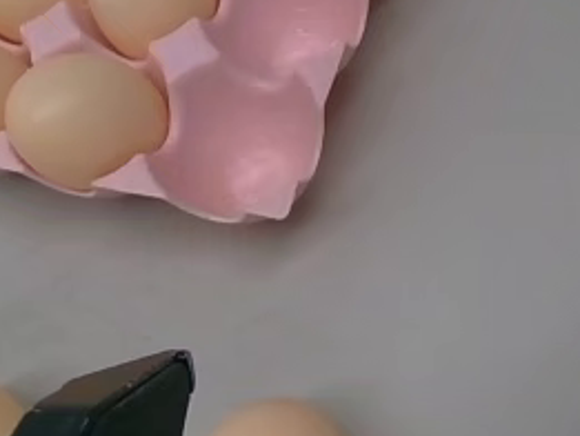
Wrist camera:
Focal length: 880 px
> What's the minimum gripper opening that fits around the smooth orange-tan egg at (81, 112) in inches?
1.6 inches
